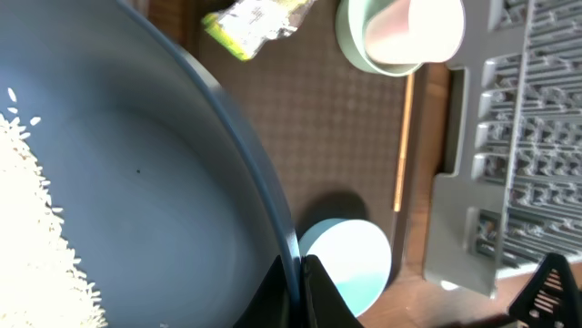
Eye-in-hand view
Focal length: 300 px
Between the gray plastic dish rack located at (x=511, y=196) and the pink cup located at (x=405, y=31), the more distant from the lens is the gray plastic dish rack.
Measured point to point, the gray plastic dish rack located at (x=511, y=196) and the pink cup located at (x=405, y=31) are 402 mm apart.
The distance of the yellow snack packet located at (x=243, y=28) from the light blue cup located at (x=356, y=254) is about 288 mm.
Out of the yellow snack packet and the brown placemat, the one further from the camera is the brown placemat.
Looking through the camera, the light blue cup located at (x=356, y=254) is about 374 mm away.
